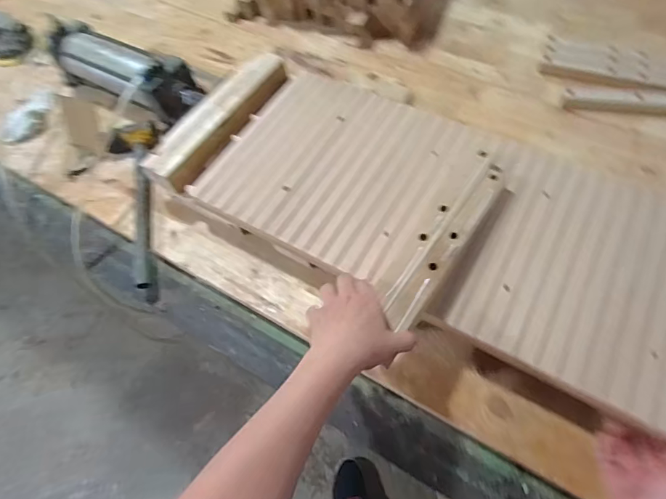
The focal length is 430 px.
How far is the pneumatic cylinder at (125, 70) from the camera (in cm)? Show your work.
Edge pixels: (47, 34), (202, 98)
Real size ≈ 32.8 cm
Size in the image = sqrt((202 - 47)^2 + (98 - 34)^2) = 168 px
Distance = focal length * real size / size in the image = 430 * 32.8 / 168 = 84.0 cm
